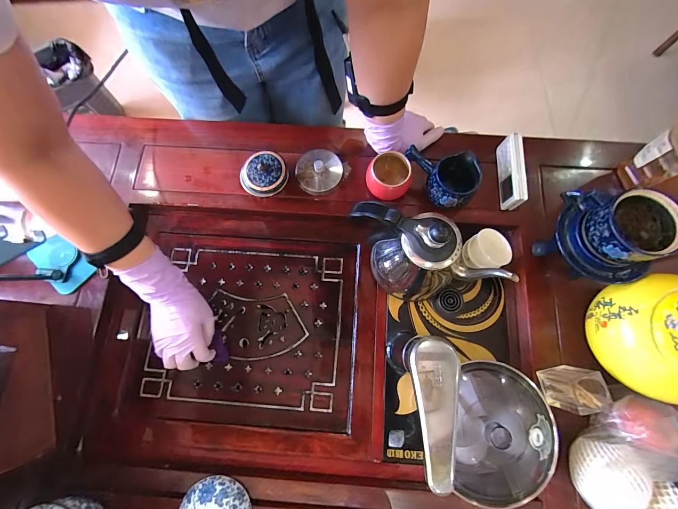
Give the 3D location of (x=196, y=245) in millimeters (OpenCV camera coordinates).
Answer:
(-257, -17, 540)

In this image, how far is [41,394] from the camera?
1.443 feet

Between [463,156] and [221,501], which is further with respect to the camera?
[463,156]

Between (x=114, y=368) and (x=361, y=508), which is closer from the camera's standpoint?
(x=361, y=508)

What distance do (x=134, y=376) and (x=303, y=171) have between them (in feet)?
1.463

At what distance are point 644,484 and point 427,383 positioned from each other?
305 millimetres

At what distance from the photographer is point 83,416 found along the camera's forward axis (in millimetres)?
464

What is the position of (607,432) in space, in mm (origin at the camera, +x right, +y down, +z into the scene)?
(361, 240, 402)

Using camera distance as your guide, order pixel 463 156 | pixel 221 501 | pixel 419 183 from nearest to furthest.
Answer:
pixel 221 501 < pixel 463 156 < pixel 419 183

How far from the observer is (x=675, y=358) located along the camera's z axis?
1.143 feet

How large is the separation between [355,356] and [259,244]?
257 mm

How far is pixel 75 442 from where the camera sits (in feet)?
1.475

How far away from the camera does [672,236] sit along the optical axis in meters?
0.350

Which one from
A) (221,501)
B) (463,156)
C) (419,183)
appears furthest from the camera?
(419,183)

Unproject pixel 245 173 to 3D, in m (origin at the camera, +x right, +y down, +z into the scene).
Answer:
(-0.156, -0.135, 0.499)

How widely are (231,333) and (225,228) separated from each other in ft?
0.616

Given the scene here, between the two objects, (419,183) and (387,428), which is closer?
(387,428)

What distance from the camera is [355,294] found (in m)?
0.514

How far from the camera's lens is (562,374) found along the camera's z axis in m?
0.424

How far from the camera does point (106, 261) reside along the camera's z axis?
36.6 cm

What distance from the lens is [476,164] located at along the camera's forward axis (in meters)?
0.463

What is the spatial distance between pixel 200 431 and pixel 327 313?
0.881ft

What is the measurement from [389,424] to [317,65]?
0.600 m
